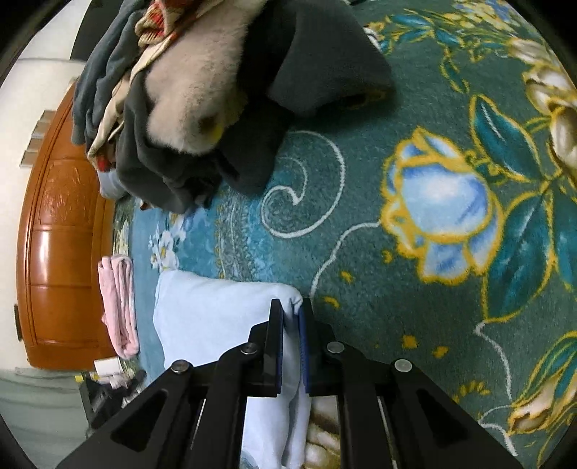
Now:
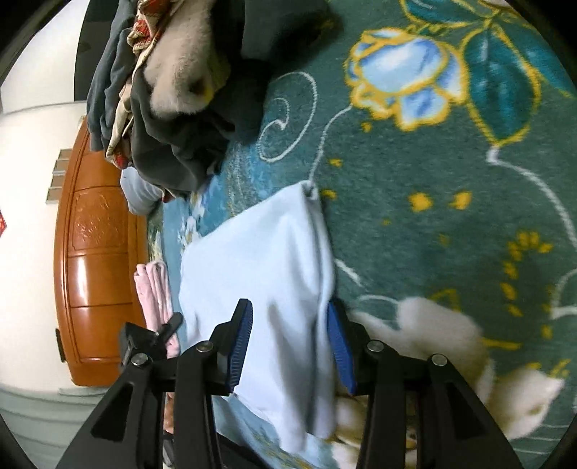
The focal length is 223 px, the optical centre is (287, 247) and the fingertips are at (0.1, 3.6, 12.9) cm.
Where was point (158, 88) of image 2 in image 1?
[160, 112]
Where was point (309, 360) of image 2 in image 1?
[287, 421]
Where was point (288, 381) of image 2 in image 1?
[268, 432]
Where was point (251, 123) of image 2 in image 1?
[258, 178]
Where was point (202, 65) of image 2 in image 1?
[220, 100]
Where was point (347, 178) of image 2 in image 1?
[354, 297]
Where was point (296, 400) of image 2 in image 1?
[274, 446]
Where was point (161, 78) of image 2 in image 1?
[167, 101]
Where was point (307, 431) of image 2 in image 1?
[281, 464]
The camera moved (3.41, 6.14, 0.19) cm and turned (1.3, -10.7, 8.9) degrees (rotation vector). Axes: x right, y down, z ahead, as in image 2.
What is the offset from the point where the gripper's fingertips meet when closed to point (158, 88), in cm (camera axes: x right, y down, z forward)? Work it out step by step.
Same point in image 1: (160, 112)
Lens distortion: too large to triangulate
Estimated depth ≈ 13.4 cm
Right of the camera ≈ -11.5 cm
Down from the camera ≈ -14.1 cm
From the fingertips = (right, down, depth) - fingertips = (-11.5, -14.1, 13.4) - (0.1, 3.6, 12.9) = (-11.6, -17.7, 0.5) cm
If I closed now, would that point be between the fingertips? no
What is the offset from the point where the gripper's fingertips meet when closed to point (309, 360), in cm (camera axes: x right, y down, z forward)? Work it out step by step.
Same point in image 1: (287, 421)
Lens distortion: too large to triangulate
Estimated depth ≈ 12.3 cm
Right of the camera ≈ 1.3 cm
Down from the camera ≈ 6.9 cm
From the fingertips = (right, down, depth) - fingertips = (1.3, 6.9, 12.3) - (0.1, 3.6, 12.9) = (1.2, 3.3, -0.6) cm
If I closed now, would that point be between the fingertips? no
